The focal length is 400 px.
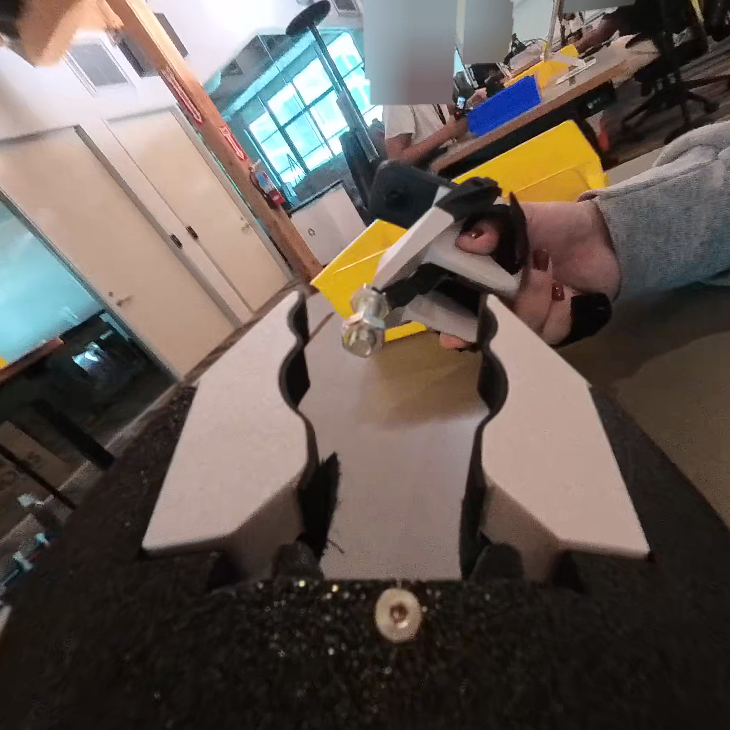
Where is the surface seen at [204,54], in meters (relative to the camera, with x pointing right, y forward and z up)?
(-1.726, 4.272, 3.420)

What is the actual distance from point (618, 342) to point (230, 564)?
11.07 inches

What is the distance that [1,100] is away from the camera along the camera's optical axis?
133.20 inches

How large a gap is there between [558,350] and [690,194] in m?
0.126

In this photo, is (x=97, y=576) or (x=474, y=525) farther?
(x=474, y=525)

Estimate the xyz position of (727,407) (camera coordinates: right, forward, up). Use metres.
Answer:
(0.180, 0.187, -0.020)

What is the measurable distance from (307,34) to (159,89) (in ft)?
6.261

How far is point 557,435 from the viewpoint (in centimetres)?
7.8

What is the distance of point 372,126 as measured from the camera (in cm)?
208.5

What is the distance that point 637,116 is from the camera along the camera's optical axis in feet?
9.126

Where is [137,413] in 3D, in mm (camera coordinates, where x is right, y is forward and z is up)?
(-2034, 3859, -405)

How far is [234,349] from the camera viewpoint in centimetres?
10.5

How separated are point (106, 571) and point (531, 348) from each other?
0.095 metres

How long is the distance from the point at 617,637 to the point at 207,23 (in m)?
5.663

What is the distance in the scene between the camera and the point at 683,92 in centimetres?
215.5

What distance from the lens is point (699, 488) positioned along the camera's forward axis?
0.168 meters

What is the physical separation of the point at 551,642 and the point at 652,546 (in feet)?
0.082

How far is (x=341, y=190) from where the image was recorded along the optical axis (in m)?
4.611

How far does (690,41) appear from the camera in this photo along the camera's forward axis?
6.799 feet
